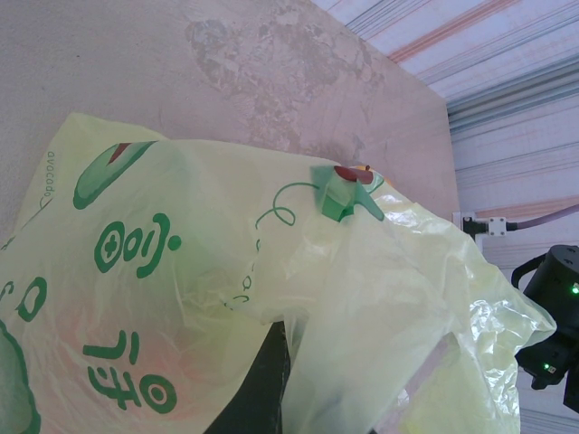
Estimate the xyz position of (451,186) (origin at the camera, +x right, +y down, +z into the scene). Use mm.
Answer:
(359, -61, 760)

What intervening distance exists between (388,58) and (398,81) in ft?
0.15

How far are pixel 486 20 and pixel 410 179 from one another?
275 millimetres

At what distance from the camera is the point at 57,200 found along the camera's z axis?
22.2 centimetres

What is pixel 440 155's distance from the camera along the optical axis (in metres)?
0.74

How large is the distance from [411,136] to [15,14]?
1.939ft

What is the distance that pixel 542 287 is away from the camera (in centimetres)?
31.8

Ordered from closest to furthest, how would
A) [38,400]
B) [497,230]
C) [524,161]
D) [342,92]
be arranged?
[38,400], [497,230], [342,92], [524,161]

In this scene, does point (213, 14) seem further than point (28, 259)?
Yes

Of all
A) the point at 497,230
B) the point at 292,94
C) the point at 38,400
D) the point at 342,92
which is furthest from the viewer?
the point at 342,92

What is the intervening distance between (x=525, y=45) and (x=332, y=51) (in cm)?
37.9

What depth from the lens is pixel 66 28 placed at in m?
0.27

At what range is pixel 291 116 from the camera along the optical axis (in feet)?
1.43

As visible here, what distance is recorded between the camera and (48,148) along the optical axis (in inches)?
9.74

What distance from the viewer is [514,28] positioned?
57.7 centimetres

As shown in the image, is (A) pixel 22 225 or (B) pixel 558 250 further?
(B) pixel 558 250

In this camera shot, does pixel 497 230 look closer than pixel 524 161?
Yes

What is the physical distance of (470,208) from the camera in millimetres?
800

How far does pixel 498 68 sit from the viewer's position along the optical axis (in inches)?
27.09

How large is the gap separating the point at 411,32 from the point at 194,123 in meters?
0.44

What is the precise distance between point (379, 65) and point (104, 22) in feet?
1.51

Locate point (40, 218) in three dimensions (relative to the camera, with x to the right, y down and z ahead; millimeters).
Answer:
(-154, 2, 219)

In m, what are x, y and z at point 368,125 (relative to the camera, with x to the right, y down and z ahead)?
(0.131, -0.142, 0.558)
